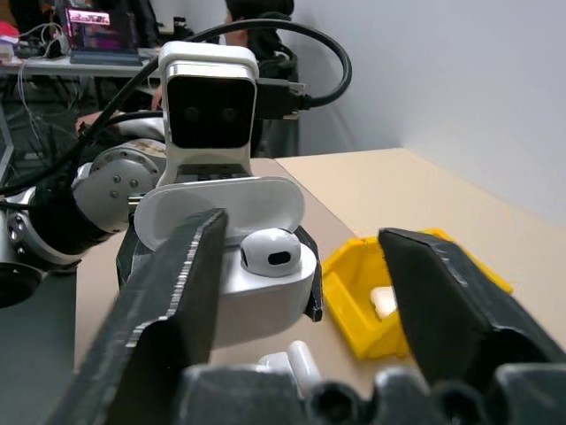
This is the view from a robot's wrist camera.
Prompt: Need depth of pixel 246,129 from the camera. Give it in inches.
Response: around 6.7 inches

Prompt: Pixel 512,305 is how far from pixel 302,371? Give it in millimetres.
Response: around 277 millimetres

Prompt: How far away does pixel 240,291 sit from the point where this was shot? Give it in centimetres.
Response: around 10.6 centimetres

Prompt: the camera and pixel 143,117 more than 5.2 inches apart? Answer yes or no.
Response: yes

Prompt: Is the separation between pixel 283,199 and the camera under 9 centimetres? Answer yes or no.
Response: no

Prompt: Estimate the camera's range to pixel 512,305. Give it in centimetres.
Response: around 6.2 centimetres

